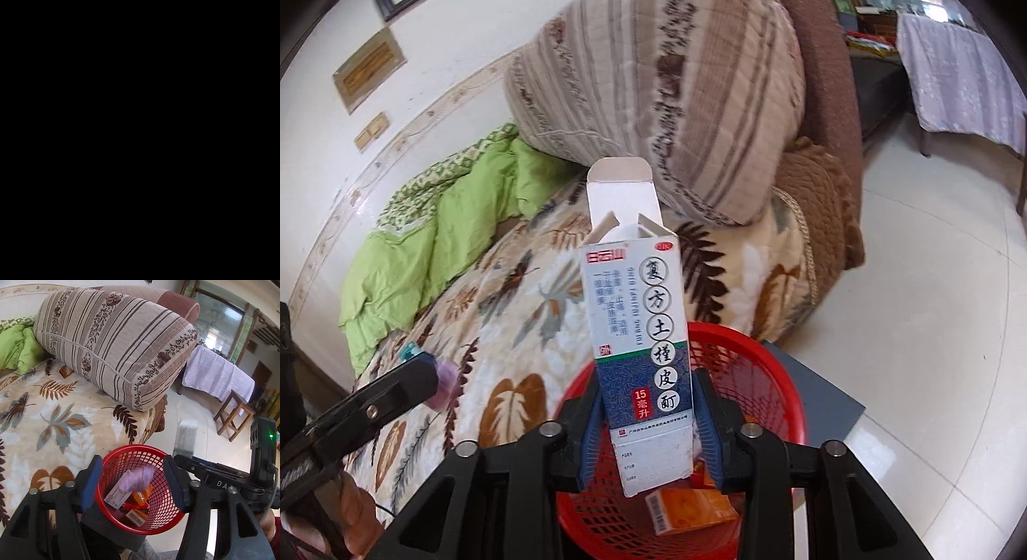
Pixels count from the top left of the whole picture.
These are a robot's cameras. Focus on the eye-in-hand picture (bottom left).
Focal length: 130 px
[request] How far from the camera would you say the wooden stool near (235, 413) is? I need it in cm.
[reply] That's 120.0cm.
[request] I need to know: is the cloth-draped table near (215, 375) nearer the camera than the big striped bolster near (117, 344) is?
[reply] nope
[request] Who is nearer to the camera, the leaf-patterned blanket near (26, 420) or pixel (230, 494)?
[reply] I'd say pixel (230, 494).
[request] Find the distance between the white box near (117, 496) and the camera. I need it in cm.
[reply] Looks like 27.2cm.
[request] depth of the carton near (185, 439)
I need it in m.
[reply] It's roughly 0.180m from the lens.
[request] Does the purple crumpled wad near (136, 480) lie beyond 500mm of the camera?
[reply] nope
